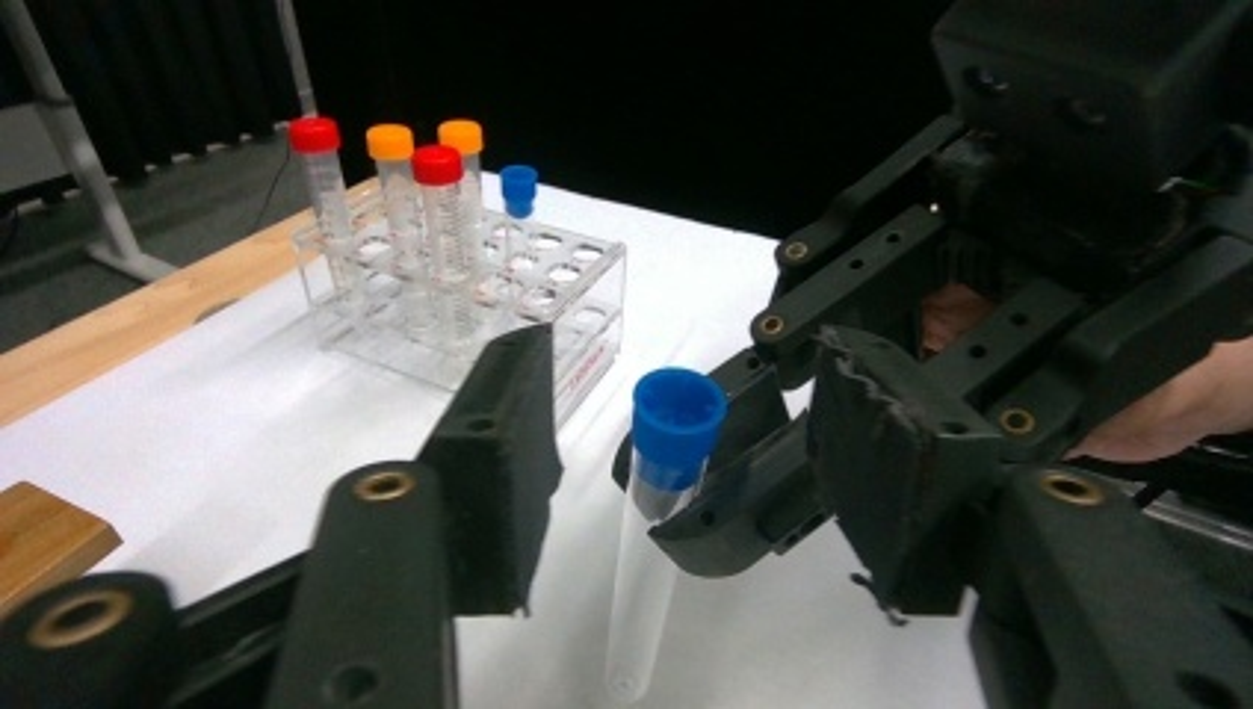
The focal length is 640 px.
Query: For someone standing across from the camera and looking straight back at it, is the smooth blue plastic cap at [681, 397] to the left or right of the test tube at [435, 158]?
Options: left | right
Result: left
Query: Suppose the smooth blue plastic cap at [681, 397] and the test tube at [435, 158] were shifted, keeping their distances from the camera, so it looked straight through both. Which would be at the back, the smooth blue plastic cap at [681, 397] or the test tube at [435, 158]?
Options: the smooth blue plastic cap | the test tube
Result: the test tube
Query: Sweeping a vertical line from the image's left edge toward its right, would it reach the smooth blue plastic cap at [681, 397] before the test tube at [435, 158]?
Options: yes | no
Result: no
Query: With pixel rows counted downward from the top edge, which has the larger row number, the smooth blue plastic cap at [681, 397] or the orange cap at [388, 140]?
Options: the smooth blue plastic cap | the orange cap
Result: the smooth blue plastic cap
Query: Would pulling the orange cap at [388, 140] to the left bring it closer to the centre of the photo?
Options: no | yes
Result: no
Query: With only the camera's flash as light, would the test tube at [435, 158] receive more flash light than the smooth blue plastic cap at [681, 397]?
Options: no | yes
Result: no
